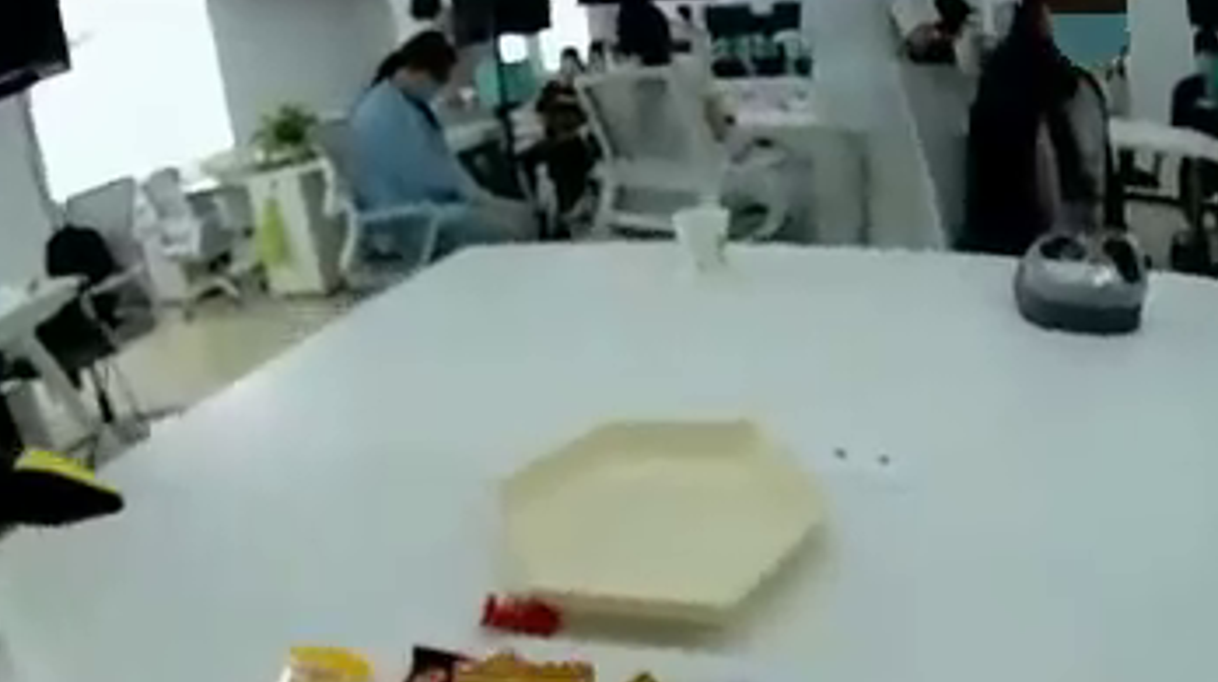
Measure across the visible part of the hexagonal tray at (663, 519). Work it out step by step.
Physical span ≈ 21.0 cm
Edge pixels: (498, 526), (824, 526)
Span in the image = 824 − 498 = 326 px
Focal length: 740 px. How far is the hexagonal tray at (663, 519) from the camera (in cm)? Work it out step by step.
Depth = focal length × physical span / span in the image = 740 × 21.0 / 326 = 47.7 cm
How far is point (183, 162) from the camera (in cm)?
483.4
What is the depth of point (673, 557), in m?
0.451
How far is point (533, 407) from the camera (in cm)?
68.2
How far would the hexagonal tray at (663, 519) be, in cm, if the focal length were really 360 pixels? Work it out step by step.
Depth = focal length × physical span / span in the image = 360 × 21.0 / 326 = 23.2 cm
